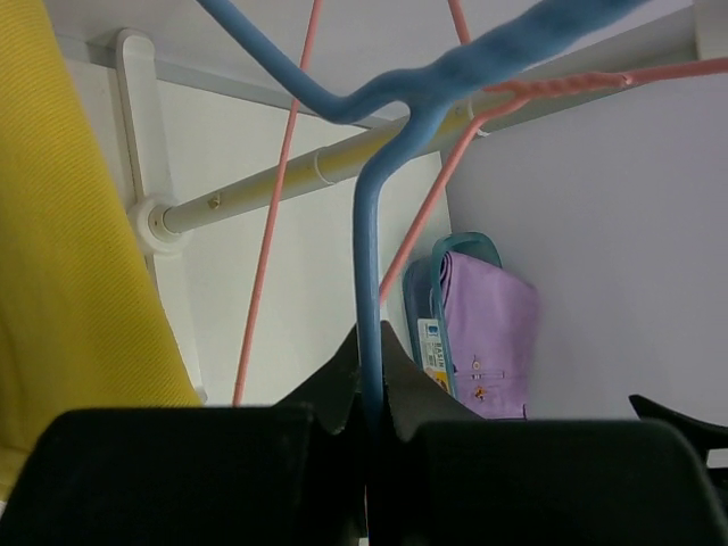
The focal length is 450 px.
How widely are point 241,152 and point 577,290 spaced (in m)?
0.63

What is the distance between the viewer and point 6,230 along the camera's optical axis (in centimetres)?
13.4

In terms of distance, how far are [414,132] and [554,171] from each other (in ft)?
2.67

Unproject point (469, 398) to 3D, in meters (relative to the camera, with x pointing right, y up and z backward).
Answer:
(0.171, -0.215, -0.762)

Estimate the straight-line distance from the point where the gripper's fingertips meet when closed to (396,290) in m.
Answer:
0.59

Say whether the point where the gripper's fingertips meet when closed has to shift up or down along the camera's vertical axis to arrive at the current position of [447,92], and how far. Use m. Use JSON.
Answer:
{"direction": "up", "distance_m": 0.055}

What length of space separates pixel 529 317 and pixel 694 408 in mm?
292

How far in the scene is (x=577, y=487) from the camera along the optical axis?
0.03 meters

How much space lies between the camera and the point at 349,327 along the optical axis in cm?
64.3

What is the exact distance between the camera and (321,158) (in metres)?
0.26

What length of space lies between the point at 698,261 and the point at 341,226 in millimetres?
564

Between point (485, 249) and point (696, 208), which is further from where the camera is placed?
point (485, 249)

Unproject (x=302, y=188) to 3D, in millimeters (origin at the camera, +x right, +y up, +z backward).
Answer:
(-43, 54, -283)

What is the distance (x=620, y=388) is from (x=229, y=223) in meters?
0.71

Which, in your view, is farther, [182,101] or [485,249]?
[485,249]

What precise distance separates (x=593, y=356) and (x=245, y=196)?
727mm

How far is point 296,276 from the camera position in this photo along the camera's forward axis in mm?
577

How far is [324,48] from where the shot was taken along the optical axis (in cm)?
51.3

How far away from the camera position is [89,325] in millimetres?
141

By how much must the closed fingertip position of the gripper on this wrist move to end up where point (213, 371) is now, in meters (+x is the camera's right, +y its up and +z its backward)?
(-0.168, -0.085, -0.324)

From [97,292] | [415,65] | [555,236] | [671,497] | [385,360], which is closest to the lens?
[671,497]

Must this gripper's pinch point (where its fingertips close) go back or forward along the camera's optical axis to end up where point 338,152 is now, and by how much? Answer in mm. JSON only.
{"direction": "forward", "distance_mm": 103}

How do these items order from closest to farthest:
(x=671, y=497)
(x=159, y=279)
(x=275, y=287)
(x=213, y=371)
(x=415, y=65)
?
(x=671, y=497), (x=159, y=279), (x=213, y=371), (x=275, y=287), (x=415, y=65)

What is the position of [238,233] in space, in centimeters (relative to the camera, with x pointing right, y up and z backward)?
(-15.3, 4.6, -51.6)

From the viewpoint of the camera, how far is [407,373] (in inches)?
3.83

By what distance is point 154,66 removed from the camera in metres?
0.43

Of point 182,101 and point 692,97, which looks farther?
point 692,97
